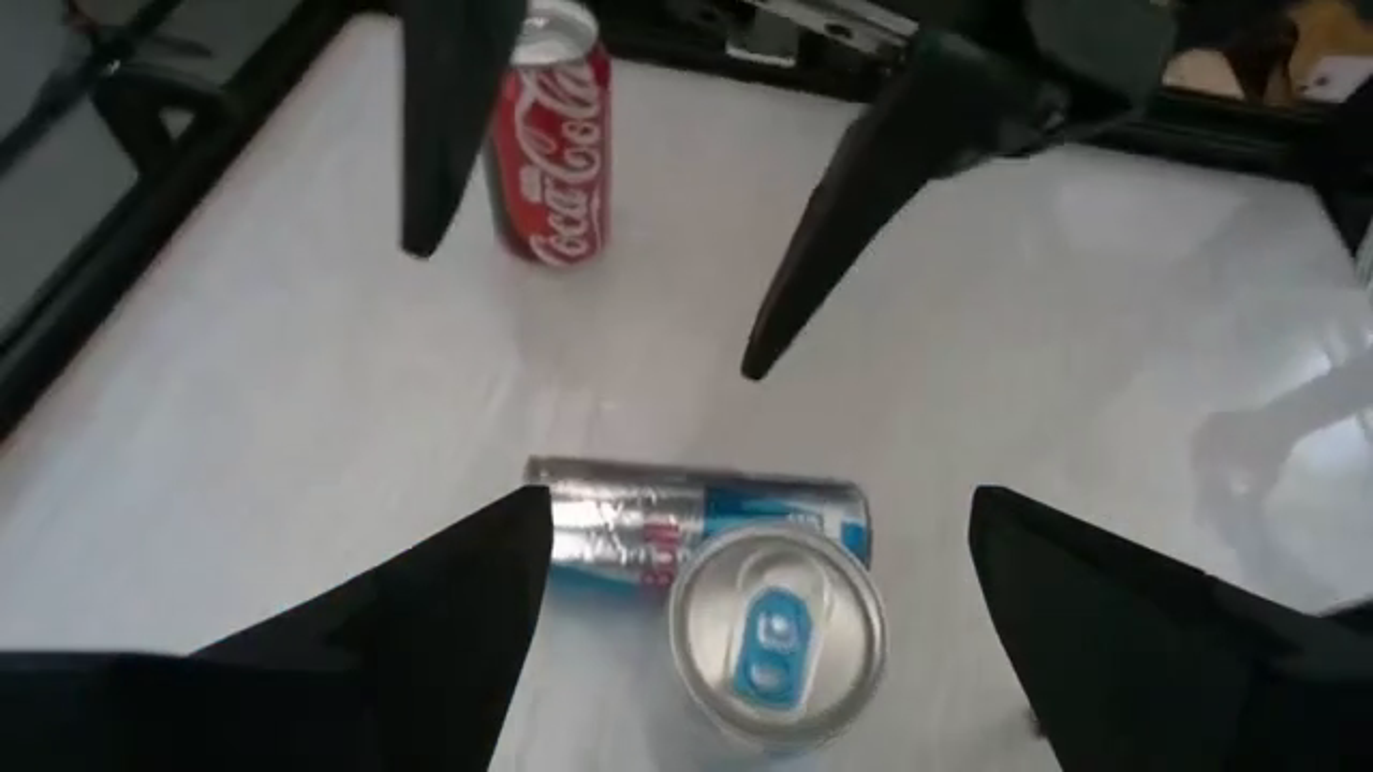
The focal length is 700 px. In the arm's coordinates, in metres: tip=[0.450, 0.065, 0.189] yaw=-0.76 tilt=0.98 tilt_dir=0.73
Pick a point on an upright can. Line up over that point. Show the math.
Upright can: pixel (775, 629)
Going straight down, the gripper lands at: (710, 624)
Gap right in the picture ~ 0.015 m
Gap up in the picture ~ -0.001 m
Picture right, in the arm's axes = (cos(yaw), sin(yaw)) = (cos(-0.76), sin(-0.76)) = (0.725, -0.689)
Picture up, in the arm's axes = (-sin(yaw), cos(yaw)) = (0.689, 0.725)
Move = gap right * picture right + gap up * picture up = 0.015 * (0.725, -0.689) + (-0.001) * (0.689, 0.725) = (0.010, -0.011) m
Goal = tip + move = (0.450, 0.065) + (0.010, -0.011) = (0.460, 0.054) m
Distance to move = sqrt(0.010**2 + (-0.011)**2) = 0.015 m
Lined up before moving (within 0.02 m)? 0.015 < 0.02, so yes
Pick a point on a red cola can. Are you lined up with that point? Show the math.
Red cola can: pixel (556, 157)
Going straight down, the gripper lands at: (710, 624)
Gap right in the picture ~ -0.061 m
Gap up in the picture ~ 0.229 m
Picture right, in the arm's axes = (cos(yaw), sin(yaw)) = (cos(-0.76), sin(-0.76)) = (0.725, -0.689)
Picture up, in the arm's axes = (-sin(yaw), cos(yaw)) = (0.689, 0.725)
Move = gap right * picture right + gap up * picture up = -0.061 * (0.725, -0.689) + 0.229 * (0.689, 0.725) = (0.114, 0.208) m
Goal = tip + move = (0.450, 0.065) + (0.114, 0.208) = (0.564, 0.273) m
Distance to move = sqrt(0.114**2 + 0.208**2) = 0.237 m
Lined up (within 0.02 m)? 0.237 >= 0.02, so no
